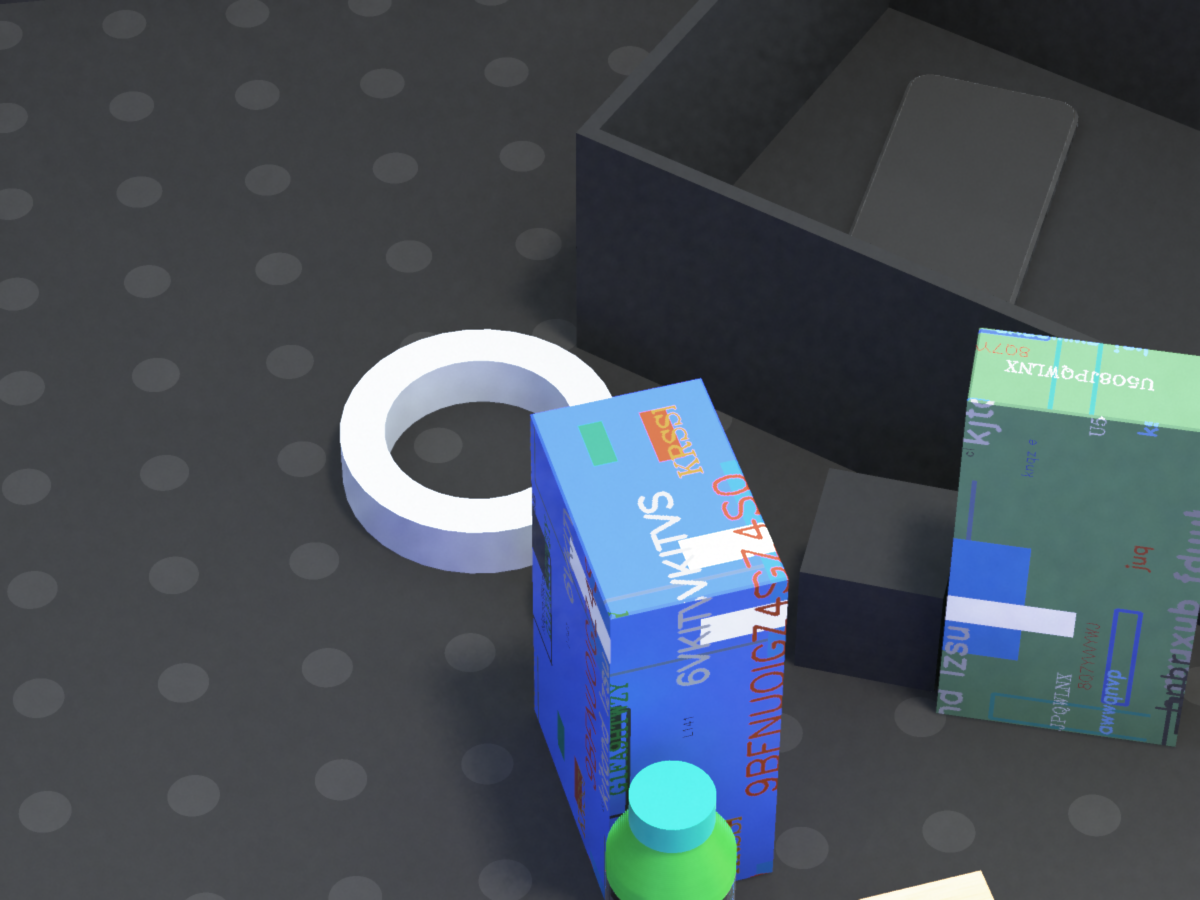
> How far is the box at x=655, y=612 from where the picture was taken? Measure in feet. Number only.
4.4
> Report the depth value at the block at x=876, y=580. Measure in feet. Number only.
4.9
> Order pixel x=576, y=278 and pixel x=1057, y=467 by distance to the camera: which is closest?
pixel x=1057, y=467
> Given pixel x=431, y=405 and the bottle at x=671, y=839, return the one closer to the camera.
bottle at x=671, y=839
